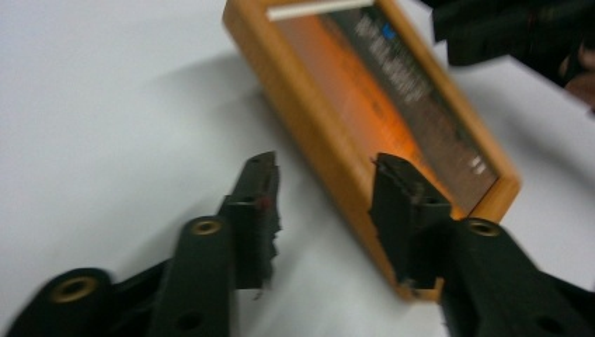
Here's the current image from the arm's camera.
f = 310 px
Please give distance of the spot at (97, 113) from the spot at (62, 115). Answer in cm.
approx. 1.5 centimetres

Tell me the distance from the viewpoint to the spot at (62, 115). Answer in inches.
approx. 5.8 inches

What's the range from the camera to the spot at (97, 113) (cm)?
approx. 15.3 centimetres

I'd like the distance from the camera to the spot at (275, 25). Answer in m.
approx. 0.148 metres

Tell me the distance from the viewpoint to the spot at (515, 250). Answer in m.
approx. 0.063 metres

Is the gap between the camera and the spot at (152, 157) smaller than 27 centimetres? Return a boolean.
true

